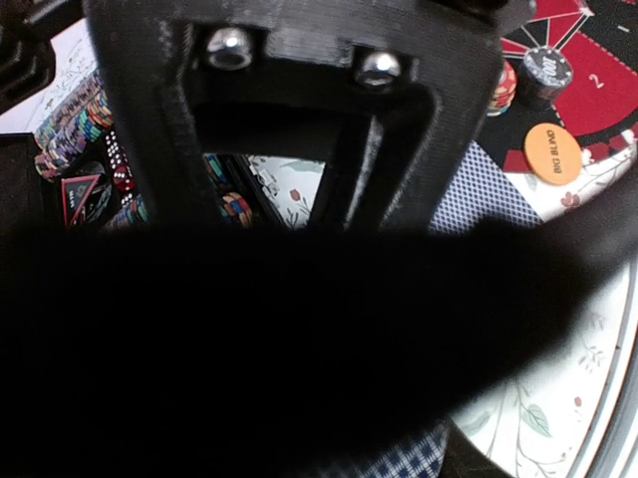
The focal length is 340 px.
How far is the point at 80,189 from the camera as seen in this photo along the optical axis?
0.258 m

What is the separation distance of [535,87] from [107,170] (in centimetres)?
35.3

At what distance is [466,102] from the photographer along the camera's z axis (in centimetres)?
5.0

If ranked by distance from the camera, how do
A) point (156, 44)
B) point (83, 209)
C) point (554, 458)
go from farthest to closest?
point (83, 209) > point (554, 458) > point (156, 44)

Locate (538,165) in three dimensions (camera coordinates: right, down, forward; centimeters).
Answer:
(15.4, -4.8, 19.8)

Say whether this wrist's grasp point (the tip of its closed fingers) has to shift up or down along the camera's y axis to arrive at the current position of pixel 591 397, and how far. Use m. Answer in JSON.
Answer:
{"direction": "down", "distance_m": 0.058}

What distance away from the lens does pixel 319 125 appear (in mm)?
73

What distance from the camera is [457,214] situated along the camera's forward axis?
0.673ft

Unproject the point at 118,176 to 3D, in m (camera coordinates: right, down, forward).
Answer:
(-0.169, -0.050, 0.254)

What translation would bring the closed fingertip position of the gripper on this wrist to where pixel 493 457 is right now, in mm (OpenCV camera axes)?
(114, 92, 72)

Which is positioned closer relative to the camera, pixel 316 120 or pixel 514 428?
pixel 316 120

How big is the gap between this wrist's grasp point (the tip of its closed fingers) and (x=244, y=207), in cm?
13.3

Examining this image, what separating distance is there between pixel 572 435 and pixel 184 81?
0.889ft

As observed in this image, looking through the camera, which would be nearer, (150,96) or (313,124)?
(150,96)

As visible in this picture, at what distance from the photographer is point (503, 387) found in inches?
6.95

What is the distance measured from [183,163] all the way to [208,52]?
0.054 feet

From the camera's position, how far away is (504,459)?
163 mm

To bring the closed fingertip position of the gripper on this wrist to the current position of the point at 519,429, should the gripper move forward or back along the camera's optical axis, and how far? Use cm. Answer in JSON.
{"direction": "forward", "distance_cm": 7.3}

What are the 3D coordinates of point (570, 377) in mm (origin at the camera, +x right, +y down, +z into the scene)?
(167, 94, 166)

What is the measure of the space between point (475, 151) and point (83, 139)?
33.5 centimetres

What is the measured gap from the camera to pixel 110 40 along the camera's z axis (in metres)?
0.035

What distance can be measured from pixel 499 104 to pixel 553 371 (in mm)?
185

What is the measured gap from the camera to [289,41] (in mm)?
42

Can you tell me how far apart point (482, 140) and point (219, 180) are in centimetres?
18.2

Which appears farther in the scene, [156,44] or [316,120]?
[316,120]

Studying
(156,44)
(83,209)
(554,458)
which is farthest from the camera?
(83,209)

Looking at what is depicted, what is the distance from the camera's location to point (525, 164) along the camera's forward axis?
20.3 centimetres
